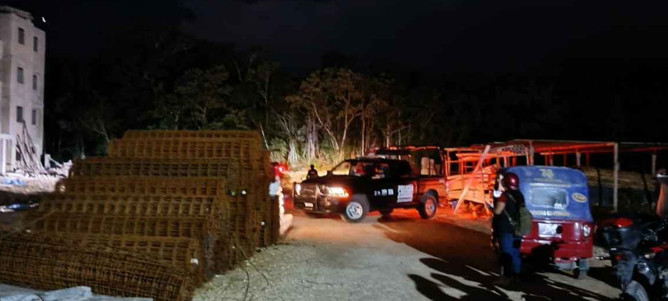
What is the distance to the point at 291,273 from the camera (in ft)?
28.6

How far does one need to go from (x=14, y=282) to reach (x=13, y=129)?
32422 millimetres

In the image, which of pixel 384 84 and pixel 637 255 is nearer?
pixel 637 255

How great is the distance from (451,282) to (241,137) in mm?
5216

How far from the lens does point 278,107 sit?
36.5 metres

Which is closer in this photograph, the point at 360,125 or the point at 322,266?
the point at 322,266

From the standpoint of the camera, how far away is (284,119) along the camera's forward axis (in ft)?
119

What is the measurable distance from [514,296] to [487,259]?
2609 mm

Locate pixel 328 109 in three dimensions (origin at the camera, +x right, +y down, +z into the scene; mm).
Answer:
(-328, -2408, 32992)

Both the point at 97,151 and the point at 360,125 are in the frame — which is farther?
the point at 97,151

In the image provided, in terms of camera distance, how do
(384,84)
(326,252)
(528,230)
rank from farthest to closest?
(384,84) → (326,252) → (528,230)

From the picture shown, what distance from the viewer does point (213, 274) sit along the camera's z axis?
8277 mm

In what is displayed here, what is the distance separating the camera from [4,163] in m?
34.6

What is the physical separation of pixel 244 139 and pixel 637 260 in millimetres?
7257

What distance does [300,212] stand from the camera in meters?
18.4

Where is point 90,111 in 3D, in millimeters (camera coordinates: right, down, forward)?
(-17005, -2751, 39124)

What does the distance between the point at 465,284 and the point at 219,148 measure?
18.5ft

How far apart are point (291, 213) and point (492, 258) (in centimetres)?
932

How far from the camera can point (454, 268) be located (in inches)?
367

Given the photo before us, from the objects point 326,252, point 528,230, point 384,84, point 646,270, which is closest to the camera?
point 646,270

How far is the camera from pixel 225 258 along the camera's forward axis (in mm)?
8661

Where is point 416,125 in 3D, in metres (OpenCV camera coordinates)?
(5.29, -1.63, 36.26)

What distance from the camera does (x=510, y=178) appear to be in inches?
331
